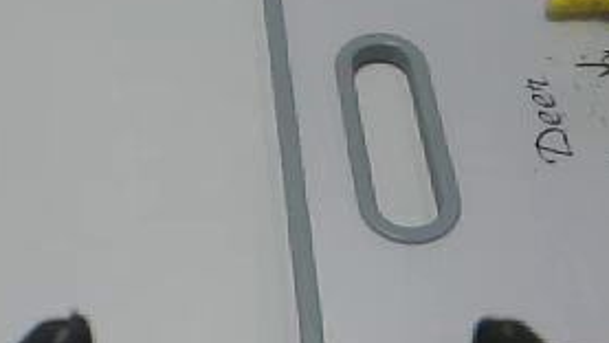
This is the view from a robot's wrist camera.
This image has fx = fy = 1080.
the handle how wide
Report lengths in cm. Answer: Approx. 4.0 cm.
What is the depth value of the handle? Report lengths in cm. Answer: Approx. 47.2 cm.
